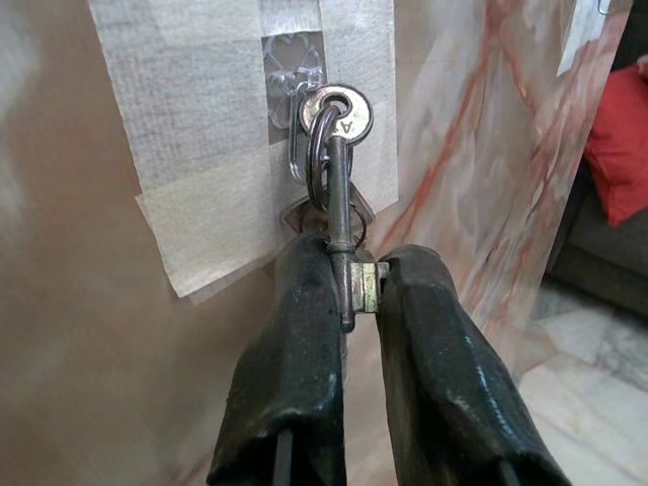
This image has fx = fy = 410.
Distance, point (291, 62) to point (221, 332)?
Options: 5.5 cm | 12.0 cm | 8.1 cm
8.1 cm
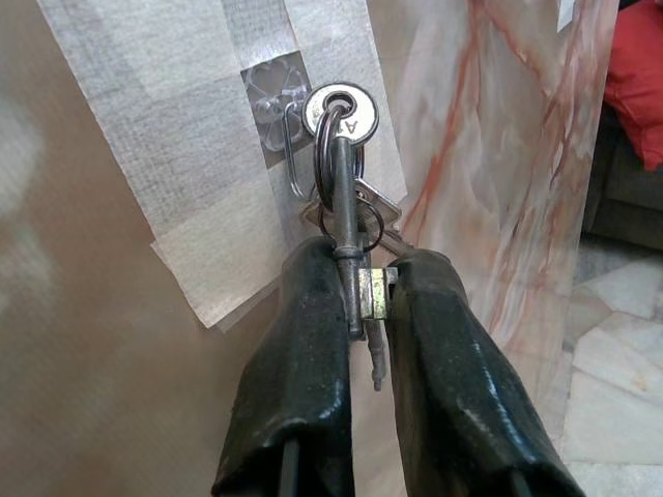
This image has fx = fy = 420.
Distance, point (395, 192) to point (35, 410)?
Options: 22.4 cm | 35.3 cm | 14.3 cm
14.3 cm
